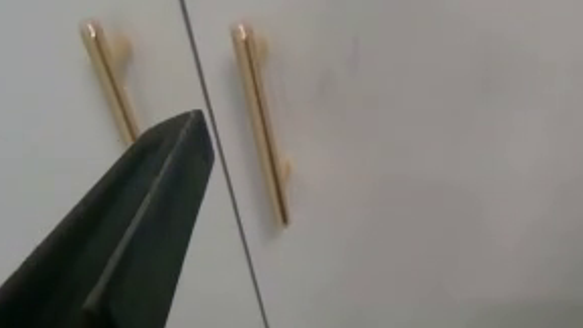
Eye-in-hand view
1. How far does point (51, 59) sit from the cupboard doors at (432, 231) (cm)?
Approximately 27.1 cm
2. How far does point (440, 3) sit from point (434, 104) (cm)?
Approximately 7.0 cm
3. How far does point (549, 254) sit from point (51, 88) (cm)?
Approximately 35.8 cm
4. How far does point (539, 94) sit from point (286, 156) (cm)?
Approximately 16.7 cm
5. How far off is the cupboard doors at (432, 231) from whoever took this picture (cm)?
Approximately 47.6 cm
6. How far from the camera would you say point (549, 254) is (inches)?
Approximately 18.8 in
